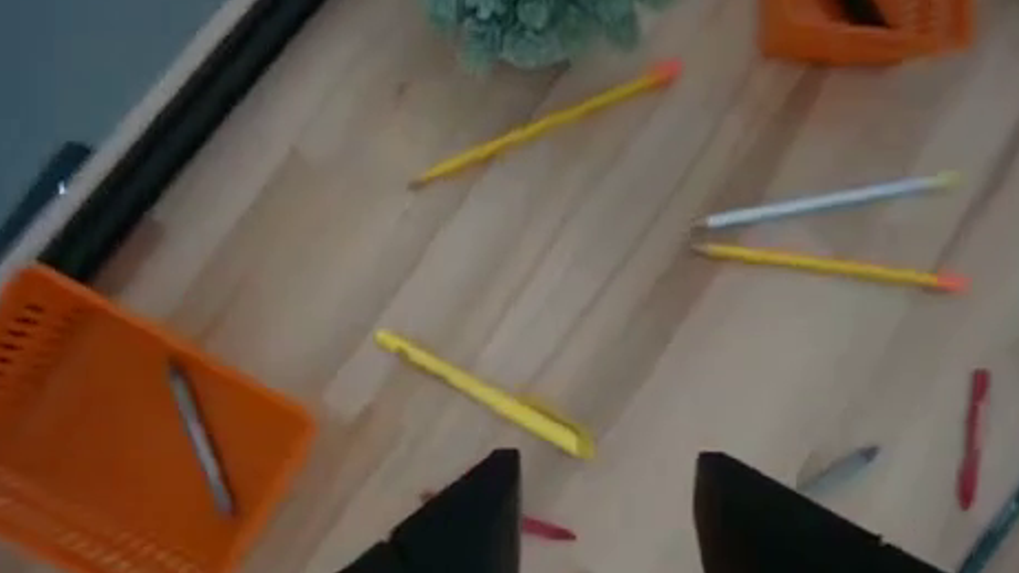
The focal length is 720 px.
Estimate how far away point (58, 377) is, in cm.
36.6
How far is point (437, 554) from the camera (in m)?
0.072
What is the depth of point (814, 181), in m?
0.441
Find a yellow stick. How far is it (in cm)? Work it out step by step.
Location: (521, 413)
Opposite edges: (376, 333), (593, 450)
Span in the image = √((593 - 376)² + (450 - 333)²) = 247 px
Physical span ≈ 13.6 cm
Distance = focal length × physical span / span in the image = 720 × 13.6 / 247 = 39.6 cm
